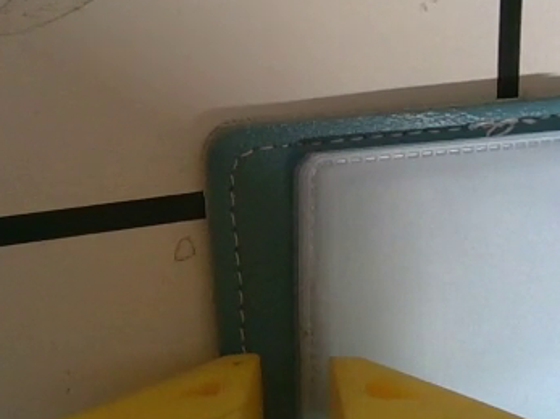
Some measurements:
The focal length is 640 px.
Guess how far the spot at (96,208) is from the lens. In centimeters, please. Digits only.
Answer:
8.5
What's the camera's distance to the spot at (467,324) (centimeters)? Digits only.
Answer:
10.1
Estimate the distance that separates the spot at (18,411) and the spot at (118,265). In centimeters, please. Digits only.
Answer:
2.5
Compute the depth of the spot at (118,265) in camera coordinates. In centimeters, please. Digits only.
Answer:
8.9
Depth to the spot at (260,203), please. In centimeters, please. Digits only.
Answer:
8.9
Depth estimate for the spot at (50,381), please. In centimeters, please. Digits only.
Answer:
9.1
